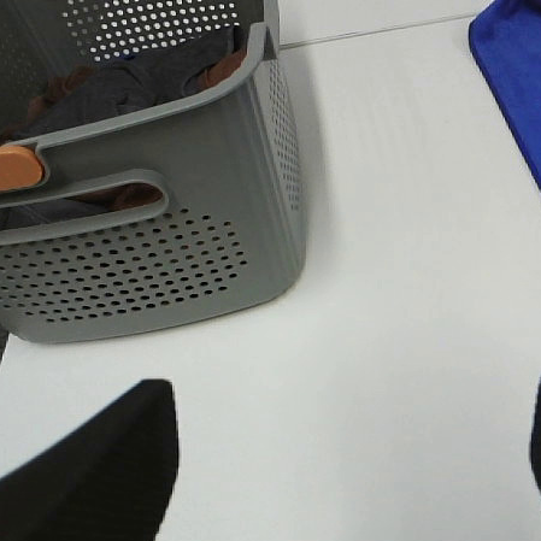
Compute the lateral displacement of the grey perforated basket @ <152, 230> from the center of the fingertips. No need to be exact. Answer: left: 12 cm
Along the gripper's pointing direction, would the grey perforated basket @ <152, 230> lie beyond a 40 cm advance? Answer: no
